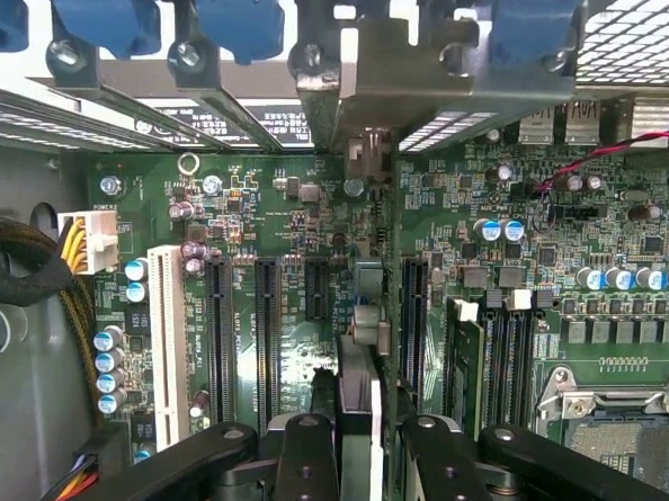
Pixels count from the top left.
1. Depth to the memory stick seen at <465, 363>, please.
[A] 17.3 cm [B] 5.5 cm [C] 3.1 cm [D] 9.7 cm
A
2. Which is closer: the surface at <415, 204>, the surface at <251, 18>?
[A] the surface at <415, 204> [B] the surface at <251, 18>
B
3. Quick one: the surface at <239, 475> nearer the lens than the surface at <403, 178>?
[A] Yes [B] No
A
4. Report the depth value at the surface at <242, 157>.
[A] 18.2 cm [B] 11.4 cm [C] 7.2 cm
A
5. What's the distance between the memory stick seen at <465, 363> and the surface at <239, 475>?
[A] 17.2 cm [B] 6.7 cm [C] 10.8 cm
C
